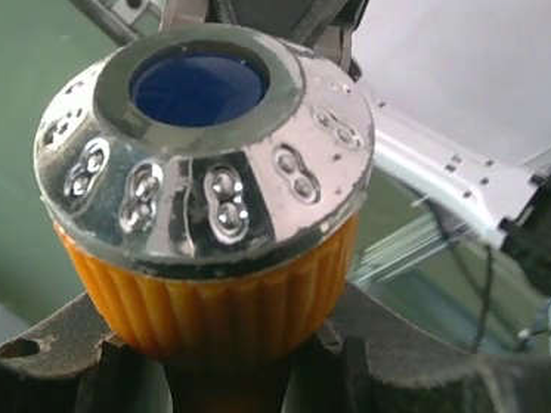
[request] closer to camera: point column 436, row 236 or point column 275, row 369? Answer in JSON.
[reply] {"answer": "point column 275, row 369"}
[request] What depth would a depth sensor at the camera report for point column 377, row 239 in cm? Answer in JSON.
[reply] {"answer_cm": 105.6}
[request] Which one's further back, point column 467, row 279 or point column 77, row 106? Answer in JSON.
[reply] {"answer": "point column 467, row 279"}
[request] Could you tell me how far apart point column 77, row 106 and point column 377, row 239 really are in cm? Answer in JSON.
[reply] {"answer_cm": 101.6}
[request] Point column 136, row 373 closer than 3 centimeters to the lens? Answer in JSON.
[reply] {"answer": false}
